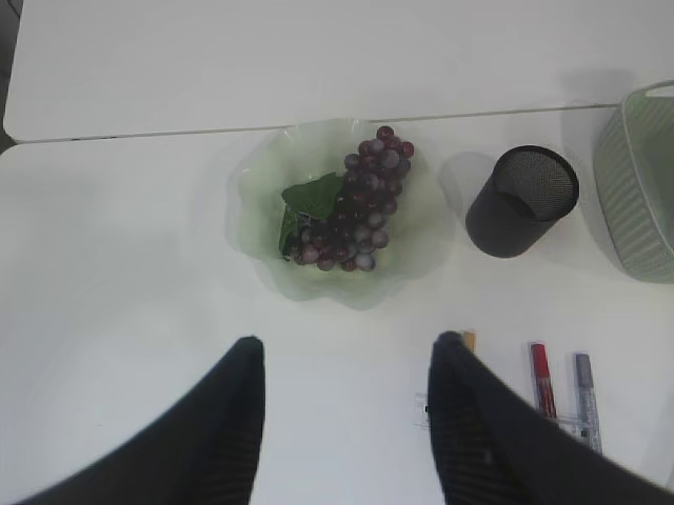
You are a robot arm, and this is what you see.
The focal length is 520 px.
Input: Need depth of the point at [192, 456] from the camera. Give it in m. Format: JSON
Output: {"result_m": 0.072}
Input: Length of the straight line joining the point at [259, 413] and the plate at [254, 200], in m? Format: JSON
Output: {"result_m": 0.444}
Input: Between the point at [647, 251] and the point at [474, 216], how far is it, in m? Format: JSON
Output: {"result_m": 0.169}
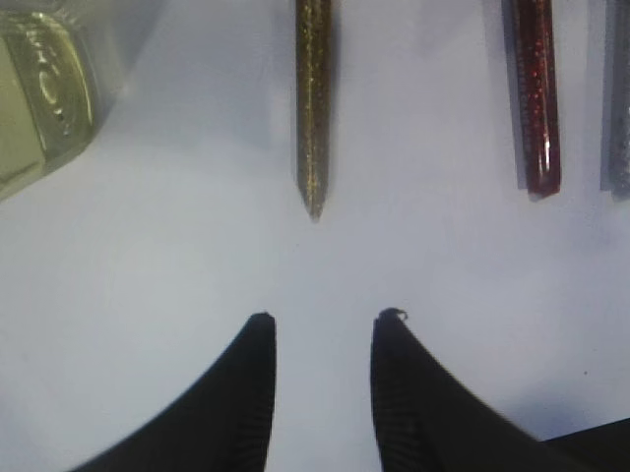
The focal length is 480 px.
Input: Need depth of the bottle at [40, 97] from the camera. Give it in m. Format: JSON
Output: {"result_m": 0.172}
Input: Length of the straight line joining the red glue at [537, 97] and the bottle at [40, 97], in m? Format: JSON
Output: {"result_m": 0.190}
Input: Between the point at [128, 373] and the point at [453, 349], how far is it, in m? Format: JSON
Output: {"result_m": 0.175}
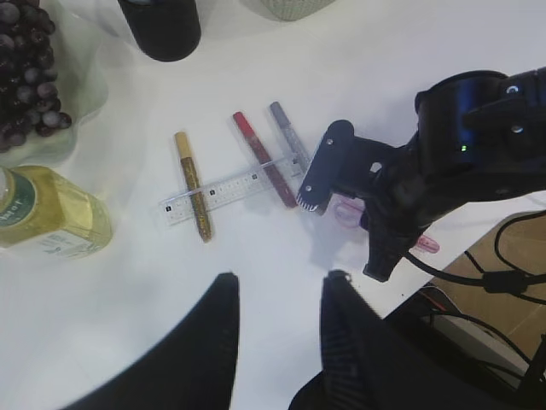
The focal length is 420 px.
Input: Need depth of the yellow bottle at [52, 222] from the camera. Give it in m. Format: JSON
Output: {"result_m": 0.332}
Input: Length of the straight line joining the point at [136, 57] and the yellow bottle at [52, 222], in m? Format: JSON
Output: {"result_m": 0.258}
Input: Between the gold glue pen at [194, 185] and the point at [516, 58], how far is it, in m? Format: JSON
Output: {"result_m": 0.434}
